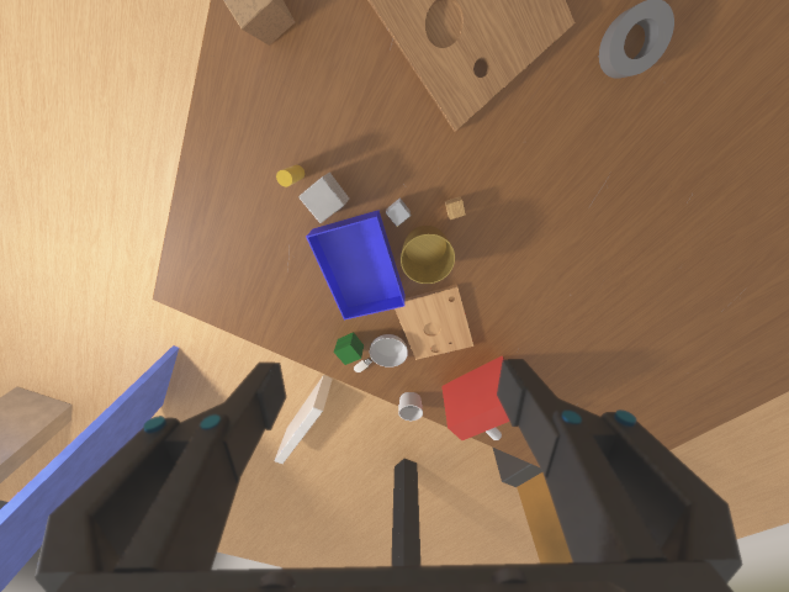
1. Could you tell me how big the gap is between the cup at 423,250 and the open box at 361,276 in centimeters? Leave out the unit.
1.6
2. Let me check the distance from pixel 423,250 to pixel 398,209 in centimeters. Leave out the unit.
8.1
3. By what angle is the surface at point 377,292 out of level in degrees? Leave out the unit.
1
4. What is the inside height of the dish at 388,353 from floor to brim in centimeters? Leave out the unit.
2.0
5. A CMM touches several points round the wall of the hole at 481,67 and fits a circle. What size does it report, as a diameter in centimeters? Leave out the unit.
1.8
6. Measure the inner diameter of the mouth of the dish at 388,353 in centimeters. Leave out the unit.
6.8
